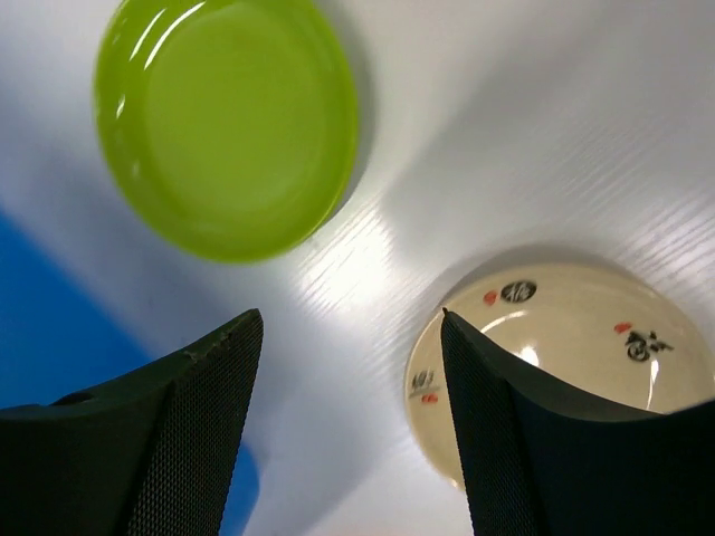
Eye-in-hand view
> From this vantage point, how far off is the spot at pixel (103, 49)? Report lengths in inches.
Close to 9.0 in.
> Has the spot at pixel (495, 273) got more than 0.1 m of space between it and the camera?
yes
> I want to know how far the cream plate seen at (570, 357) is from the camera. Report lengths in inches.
Approximately 9.0 in.
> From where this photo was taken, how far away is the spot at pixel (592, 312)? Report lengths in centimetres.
Approximately 21.8 cm.
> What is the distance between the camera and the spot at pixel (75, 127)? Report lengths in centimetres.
It's about 26.6 cm away.
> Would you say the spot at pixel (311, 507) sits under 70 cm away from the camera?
yes
